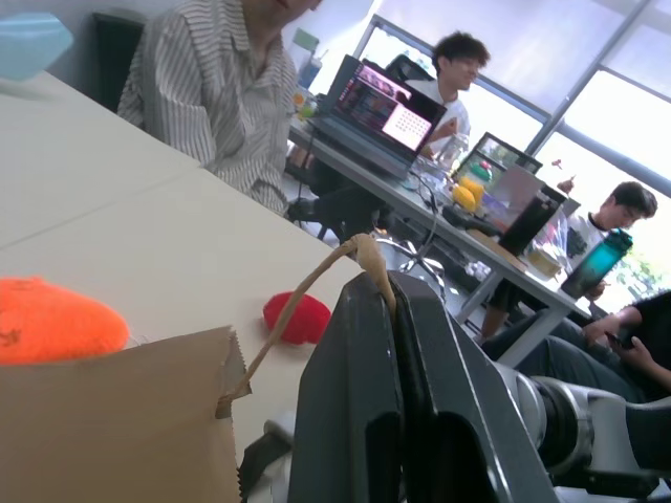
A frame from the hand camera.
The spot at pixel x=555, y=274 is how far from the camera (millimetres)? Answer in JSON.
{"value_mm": 1282}

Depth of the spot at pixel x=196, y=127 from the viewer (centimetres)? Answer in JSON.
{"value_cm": 82.0}

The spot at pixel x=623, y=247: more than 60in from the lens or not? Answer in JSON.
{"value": false}

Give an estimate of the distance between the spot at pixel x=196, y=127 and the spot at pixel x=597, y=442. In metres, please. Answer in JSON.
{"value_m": 0.801}

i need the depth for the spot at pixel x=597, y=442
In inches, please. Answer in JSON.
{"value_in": 11.3}

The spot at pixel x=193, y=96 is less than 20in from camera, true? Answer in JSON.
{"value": false}

